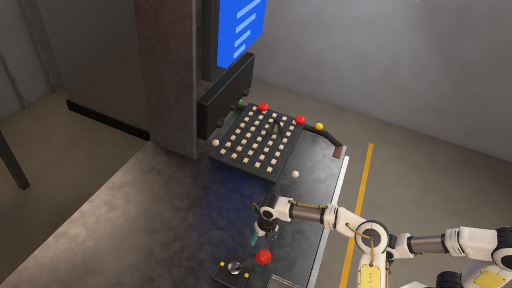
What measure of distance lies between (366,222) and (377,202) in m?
2.27

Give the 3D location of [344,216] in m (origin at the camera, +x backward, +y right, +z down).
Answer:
(-0.912, 0.253, 0.207)

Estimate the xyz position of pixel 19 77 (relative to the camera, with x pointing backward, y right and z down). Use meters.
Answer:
(-3.179, -2.353, -0.662)

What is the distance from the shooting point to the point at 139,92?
2.83m

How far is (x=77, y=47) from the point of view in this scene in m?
2.79

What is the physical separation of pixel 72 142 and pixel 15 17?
1.25 m

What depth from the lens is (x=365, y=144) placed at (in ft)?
11.74

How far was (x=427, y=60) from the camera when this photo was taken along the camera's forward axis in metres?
3.36

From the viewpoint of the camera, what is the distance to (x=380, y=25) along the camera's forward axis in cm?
332.7

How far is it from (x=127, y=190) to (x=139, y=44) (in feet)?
2.48

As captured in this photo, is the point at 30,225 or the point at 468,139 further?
the point at 468,139

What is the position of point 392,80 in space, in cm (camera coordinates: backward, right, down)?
(-362.3, 154.8, -72.0)

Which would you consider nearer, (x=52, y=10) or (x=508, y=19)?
(x=52, y=10)

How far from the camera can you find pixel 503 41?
9.864 feet

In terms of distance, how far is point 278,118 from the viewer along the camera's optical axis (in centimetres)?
225.4

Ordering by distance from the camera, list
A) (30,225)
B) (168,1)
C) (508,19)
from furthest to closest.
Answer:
(508,19), (30,225), (168,1)

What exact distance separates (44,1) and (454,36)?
3711mm

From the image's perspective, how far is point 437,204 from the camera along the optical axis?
10.014ft

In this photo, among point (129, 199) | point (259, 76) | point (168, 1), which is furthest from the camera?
point (259, 76)

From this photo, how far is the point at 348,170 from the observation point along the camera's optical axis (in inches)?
127.58

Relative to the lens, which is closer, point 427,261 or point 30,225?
point 30,225

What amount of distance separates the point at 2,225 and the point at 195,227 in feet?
5.78

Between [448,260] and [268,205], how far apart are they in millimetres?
2357
